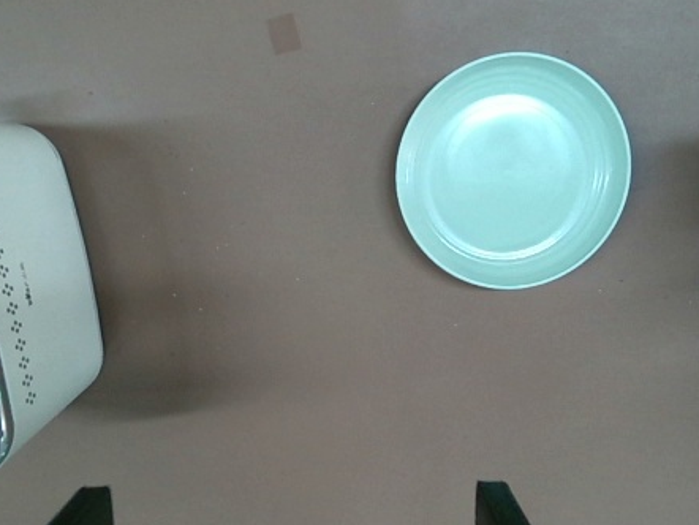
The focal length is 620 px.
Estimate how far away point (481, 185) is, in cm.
53.4
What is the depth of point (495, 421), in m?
0.583
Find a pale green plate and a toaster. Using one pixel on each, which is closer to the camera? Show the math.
Pale green plate: pixel (514, 169), depth ~ 53.2 cm
Toaster: pixel (34, 291), depth ~ 44.6 cm
Comparison: 44.6 < 53.2
Closer to the camera: toaster
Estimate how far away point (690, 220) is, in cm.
54.4
